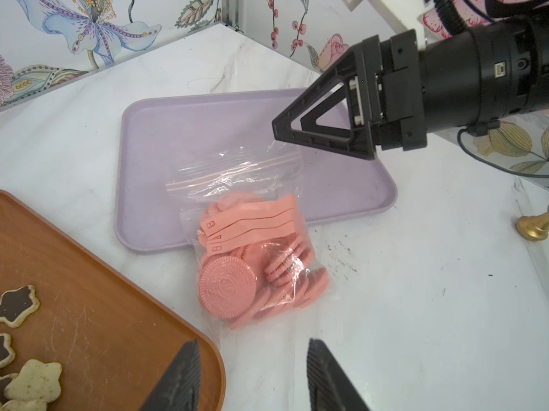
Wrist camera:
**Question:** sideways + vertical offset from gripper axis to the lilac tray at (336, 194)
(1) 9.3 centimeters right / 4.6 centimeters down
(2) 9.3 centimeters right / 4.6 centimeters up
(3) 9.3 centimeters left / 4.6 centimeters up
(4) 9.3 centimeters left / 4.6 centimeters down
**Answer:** (1) 9.3 centimeters right / 4.6 centimeters down

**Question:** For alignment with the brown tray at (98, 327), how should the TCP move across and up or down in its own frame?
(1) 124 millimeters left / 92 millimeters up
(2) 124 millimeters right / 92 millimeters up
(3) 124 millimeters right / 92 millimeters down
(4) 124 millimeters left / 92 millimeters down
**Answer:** (4) 124 millimeters left / 92 millimeters down

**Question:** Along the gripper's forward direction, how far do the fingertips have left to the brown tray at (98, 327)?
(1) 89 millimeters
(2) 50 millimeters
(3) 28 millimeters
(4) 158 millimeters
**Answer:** (1) 89 millimeters

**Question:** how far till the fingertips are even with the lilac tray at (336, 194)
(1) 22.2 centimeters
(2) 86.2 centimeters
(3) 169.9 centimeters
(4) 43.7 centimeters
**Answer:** (1) 22.2 centimeters

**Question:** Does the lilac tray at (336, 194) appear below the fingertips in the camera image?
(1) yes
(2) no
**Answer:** (2) no

